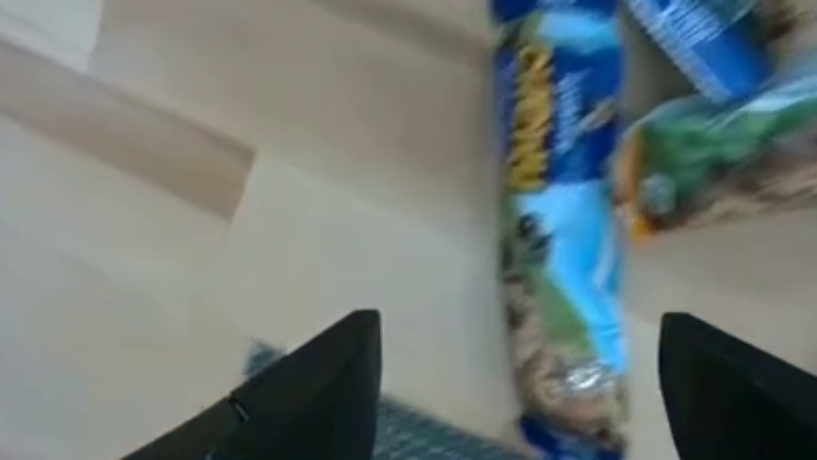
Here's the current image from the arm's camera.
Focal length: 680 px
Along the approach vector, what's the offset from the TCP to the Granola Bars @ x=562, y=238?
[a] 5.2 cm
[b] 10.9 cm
[a] 5.2 cm
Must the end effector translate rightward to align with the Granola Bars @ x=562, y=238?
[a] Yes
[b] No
[a] Yes
